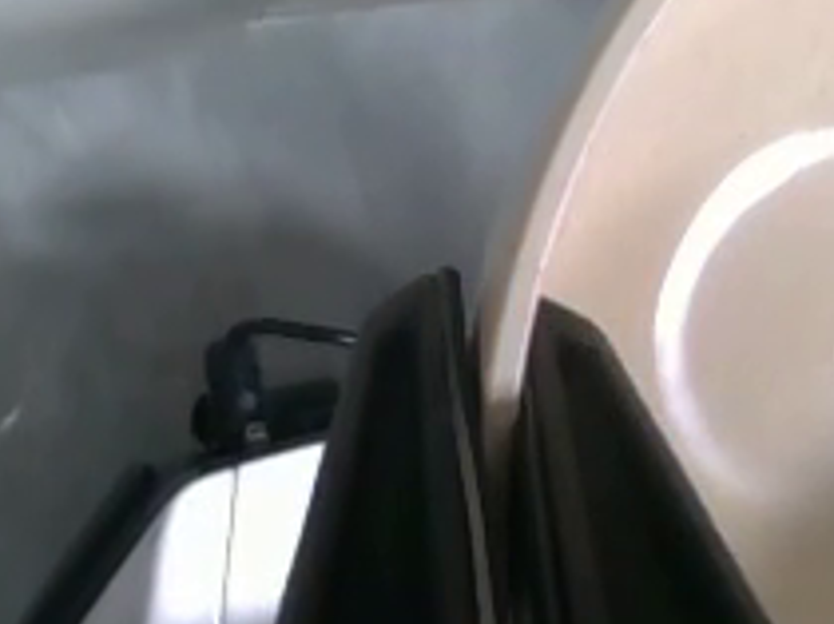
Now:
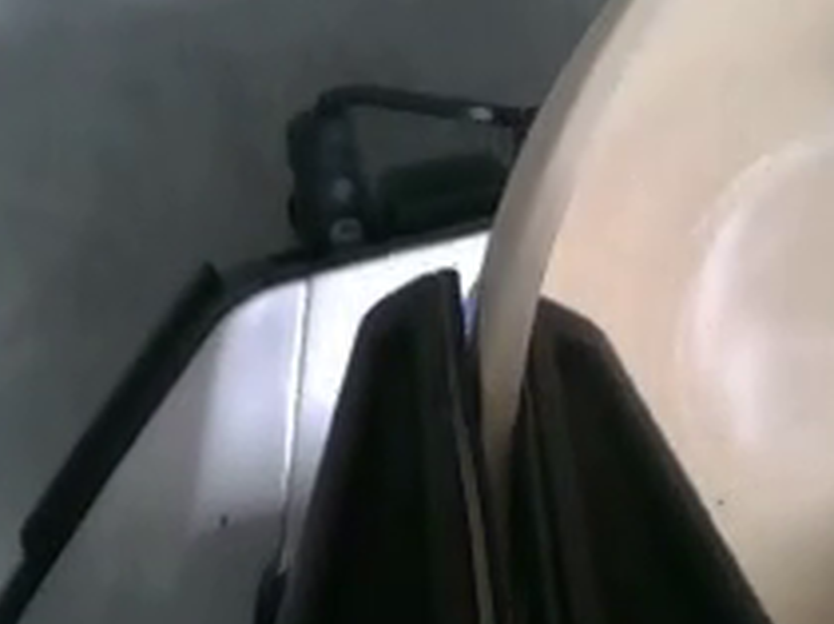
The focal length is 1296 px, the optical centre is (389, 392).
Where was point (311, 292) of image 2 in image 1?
[237, 478]
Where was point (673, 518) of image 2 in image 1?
on the gripper
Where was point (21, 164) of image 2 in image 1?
out of view
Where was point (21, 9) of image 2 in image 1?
out of view
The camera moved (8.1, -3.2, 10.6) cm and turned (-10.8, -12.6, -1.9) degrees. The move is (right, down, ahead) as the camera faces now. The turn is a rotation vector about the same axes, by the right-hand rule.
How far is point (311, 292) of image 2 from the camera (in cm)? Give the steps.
Match in image 1: (237, 478)
Lens distortion: small
Without the rotation = (237, 478) rotated by (10.8, 12.6, 1.9) degrees = (525, 232)
Shift in x = 525 - 311 = 214 px
Pixels from centre = 525 - 389 = 136 px
Depth = (focal length × move right - pixels from centre × move ahead) / shift = (1296 × 8.1 - 136 × 10.6) / 214 = (10497.6 - 1441.6) / 214 = 9056 / 214 = 42.3 cm
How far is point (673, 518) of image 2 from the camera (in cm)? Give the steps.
Match in image 1: it moves with the camera, so can't triangulate
Depth ≈ 8.8 cm
